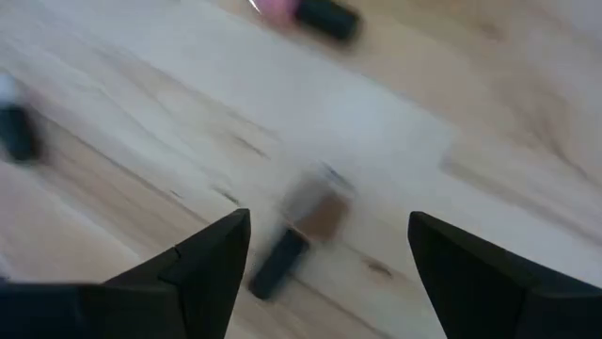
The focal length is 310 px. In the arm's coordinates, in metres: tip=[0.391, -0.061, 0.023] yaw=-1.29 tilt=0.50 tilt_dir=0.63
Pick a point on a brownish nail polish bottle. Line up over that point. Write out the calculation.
Brownish nail polish bottle: at (303, 234)
Going straight down, the gripper lands at: (337, 219)
Error right in the image: about -0.017 m
Error up in the image: about -0.007 m
Image right, in the arm's axes = (cos(yaw), sin(yaw)) = (cos(-1.29), sin(-1.29)) = (0.277, -0.961)
Image up, in the arm's axes = (-sin(yaw), cos(yaw)) = (0.961, 0.277)
Move = error right * image right + error up * image up = -0.017 * (0.277, -0.961) + (-0.007) * (0.961, 0.277) = (-0.011, 0.014) m
New position = tip + move = (0.391, -0.061) + (-0.011, 0.014) = (0.380, -0.047) m
Length of the move = sqrt((-0.011)^2 + 0.014^2) = 0.018 m
Lined up already (within 0.02 m)? 0.018 < 0.02, so yes
